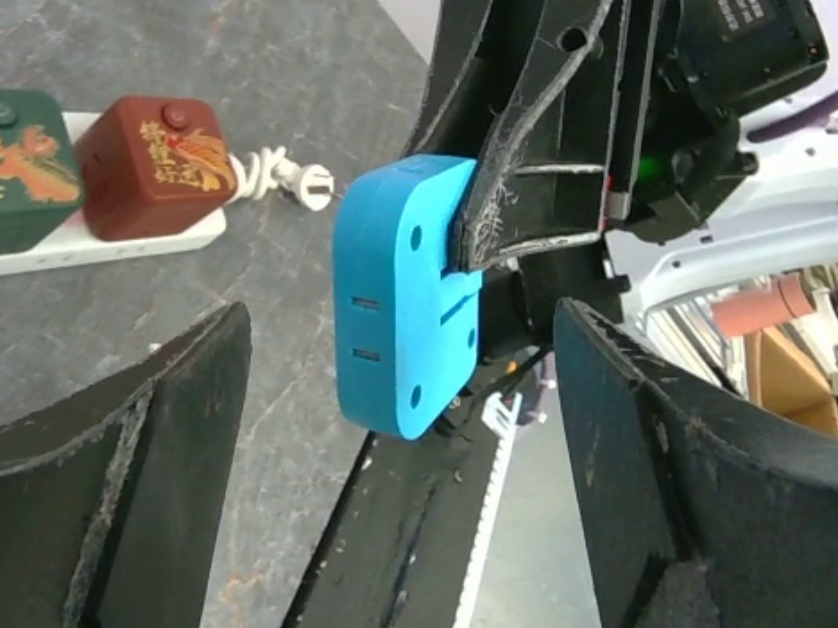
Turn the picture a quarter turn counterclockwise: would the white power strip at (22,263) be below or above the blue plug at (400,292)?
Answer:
below
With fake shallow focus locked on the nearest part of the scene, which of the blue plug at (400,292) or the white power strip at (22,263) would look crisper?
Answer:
the blue plug
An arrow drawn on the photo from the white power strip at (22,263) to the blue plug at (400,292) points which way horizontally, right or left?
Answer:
right
